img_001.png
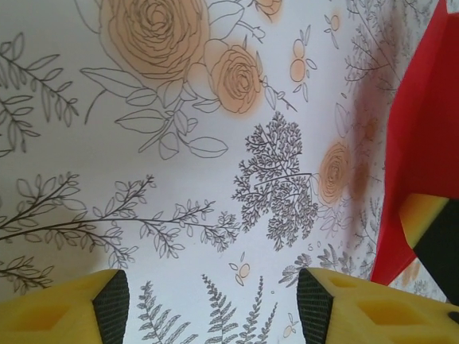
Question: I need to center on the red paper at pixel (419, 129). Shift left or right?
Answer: Right.

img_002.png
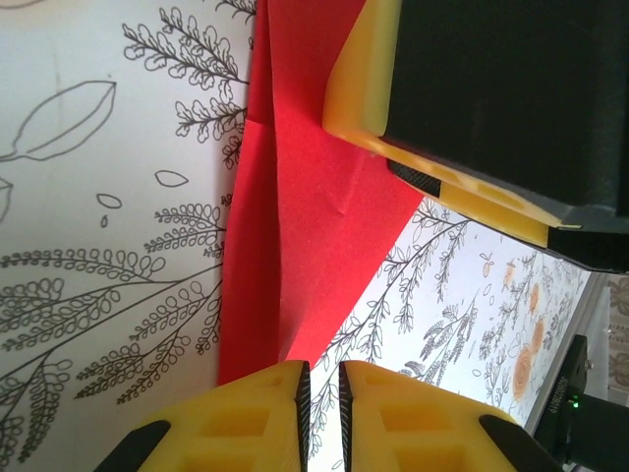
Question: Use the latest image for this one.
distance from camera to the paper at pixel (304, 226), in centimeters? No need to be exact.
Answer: 10 centimetres.

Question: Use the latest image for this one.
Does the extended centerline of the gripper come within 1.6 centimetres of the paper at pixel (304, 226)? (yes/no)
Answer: No.

